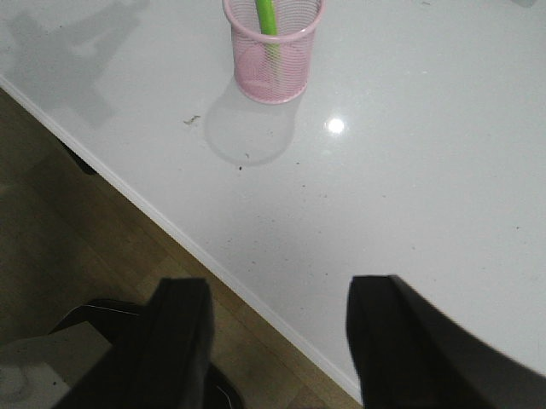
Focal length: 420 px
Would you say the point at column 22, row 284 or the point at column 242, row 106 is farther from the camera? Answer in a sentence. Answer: The more distant is the point at column 22, row 284.
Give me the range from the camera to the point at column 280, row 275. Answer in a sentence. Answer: Its depth is about 14.9 inches.
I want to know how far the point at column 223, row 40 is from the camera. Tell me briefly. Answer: 18.6 inches, roughly.
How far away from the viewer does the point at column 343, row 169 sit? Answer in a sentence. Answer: It's 16.4 inches away.
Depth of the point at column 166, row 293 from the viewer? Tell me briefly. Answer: Roughly 3.9 inches from the viewpoint.
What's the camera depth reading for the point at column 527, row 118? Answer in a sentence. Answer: I'd estimate 17.4 inches.
